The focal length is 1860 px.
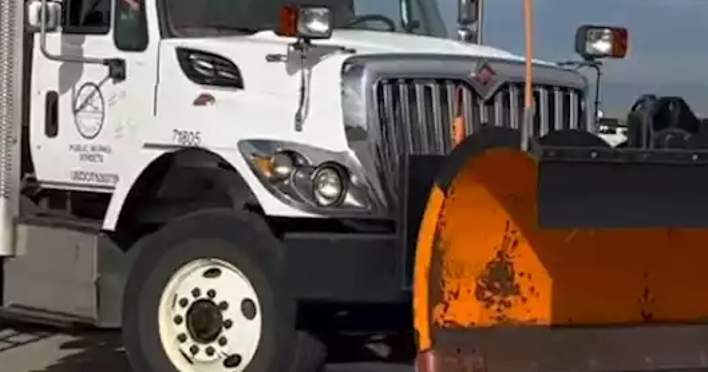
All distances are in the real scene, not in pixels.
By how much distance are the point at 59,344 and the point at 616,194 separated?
18.9ft

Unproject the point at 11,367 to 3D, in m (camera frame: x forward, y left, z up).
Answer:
(11.53, 2.13, -1.13)

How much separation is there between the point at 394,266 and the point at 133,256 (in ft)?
5.68

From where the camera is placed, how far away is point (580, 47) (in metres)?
8.95

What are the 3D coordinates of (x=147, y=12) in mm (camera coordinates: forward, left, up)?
(9713, 1081, 909)

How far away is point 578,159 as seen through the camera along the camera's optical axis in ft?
25.1

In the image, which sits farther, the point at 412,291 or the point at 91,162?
the point at 91,162

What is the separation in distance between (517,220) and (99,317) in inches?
105

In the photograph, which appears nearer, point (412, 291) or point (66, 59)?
point (412, 291)

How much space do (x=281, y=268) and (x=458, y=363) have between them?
120 centimetres

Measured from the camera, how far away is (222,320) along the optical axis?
9.17 m

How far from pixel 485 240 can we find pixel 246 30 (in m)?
2.18

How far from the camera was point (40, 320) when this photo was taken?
10.5 m

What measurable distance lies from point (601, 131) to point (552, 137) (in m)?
2.26

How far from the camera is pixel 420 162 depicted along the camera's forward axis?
27.5ft

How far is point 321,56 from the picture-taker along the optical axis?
9.07m

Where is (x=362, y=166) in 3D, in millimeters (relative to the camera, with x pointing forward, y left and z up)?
(8812, -37, 92)

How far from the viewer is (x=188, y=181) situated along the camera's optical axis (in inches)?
378

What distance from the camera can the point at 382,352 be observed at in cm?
1003

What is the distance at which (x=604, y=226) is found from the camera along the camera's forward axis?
25.5 feet
